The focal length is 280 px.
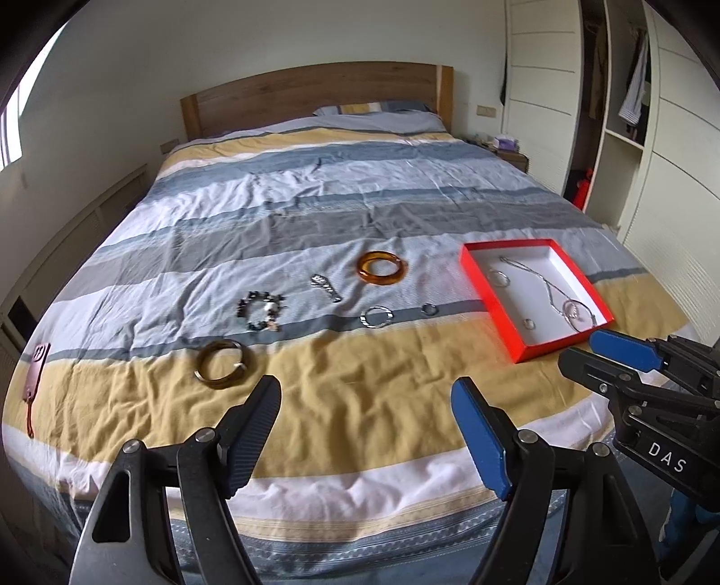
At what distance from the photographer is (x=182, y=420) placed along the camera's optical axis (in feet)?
0.824

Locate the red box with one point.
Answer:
(496, 288)

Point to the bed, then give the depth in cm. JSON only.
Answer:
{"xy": [361, 202], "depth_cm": 64.4}

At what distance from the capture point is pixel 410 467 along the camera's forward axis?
0.758ft

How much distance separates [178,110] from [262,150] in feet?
3.253

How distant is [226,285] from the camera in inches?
16.51

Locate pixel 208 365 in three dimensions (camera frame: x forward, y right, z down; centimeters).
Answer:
(31.1, -20.3, 7.6)

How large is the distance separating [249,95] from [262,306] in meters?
1.744

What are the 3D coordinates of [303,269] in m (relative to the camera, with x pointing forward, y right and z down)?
(0.444, -0.103, -0.060)

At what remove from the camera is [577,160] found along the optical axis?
117.9cm

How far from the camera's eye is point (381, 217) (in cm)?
57.6

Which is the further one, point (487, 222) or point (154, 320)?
point (487, 222)

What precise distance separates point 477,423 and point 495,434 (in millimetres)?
12

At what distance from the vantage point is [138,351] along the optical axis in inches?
12.61

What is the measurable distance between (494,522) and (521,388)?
0.535ft

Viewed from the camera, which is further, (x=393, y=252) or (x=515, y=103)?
(x=515, y=103)

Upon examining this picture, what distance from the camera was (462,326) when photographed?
1.162 ft

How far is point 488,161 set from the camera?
956mm
